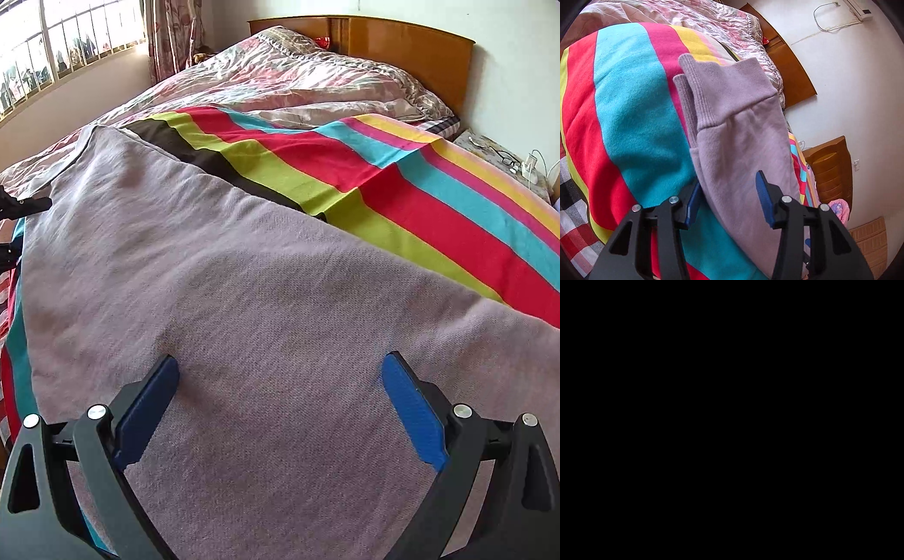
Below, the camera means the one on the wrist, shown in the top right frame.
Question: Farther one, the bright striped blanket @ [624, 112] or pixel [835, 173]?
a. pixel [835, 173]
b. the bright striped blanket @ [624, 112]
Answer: a

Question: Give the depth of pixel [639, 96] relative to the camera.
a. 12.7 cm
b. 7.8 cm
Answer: b

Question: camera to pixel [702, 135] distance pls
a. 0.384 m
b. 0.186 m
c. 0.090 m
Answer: c

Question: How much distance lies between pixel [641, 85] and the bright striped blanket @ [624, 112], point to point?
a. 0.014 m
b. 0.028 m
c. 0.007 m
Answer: b

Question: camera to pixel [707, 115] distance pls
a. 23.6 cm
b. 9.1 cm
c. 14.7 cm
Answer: b

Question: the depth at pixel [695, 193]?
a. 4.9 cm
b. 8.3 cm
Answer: b

